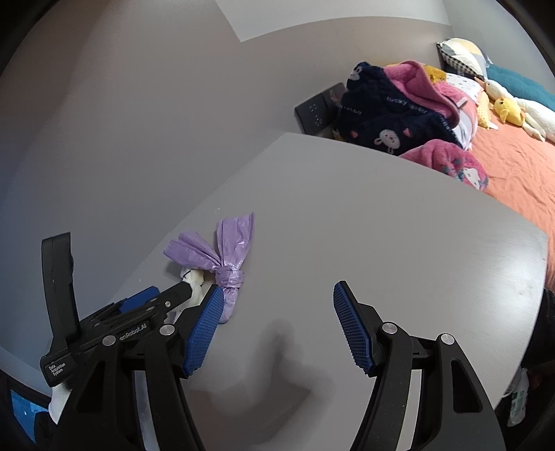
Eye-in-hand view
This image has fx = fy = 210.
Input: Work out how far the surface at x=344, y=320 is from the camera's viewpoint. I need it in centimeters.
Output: approx. 9.1 cm
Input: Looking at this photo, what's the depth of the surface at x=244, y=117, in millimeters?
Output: approx. 345 mm
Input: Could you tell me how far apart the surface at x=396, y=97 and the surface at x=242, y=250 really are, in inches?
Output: approx. 15.3 in
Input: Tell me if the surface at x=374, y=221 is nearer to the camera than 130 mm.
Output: no
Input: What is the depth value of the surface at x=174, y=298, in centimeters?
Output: approx. 17.4 cm
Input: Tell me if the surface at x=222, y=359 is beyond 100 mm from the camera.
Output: yes
